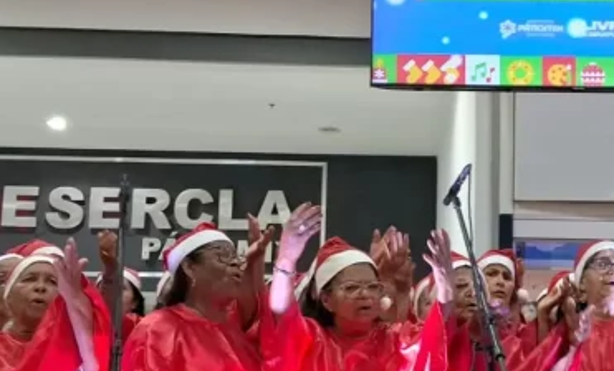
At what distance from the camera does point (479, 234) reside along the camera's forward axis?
213 inches

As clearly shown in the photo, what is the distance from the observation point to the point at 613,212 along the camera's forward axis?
5.24m

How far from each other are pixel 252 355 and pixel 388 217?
5160 millimetres

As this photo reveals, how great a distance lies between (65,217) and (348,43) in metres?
3.54

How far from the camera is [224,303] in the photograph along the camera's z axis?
320cm

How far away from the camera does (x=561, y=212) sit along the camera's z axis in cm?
525

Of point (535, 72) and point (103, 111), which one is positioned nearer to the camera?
point (535, 72)

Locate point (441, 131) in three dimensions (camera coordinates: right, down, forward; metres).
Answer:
(1.02, -0.41, 7.47)

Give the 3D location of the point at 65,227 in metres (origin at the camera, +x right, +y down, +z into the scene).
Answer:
(-1.96, 0.35, 8.30)

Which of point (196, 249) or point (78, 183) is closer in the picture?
point (196, 249)

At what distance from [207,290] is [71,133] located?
197 inches

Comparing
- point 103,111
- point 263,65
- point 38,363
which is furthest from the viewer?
point 103,111

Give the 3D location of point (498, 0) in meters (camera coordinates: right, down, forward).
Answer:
(0.64, -0.61, 3.24)

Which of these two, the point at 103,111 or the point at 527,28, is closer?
the point at 527,28

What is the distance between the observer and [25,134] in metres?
8.01

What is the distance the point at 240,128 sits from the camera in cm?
755

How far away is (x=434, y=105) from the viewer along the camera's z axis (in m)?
6.77

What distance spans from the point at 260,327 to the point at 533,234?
2.55 metres

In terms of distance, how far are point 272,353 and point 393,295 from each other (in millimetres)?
698

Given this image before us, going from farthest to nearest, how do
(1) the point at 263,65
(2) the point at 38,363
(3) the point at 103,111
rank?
(3) the point at 103,111 > (1) the point at 263,65 > (2) the point at 38,363

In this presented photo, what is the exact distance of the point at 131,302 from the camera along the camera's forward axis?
3.77m

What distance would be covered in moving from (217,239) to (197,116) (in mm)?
4115

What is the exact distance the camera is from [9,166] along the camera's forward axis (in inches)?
333
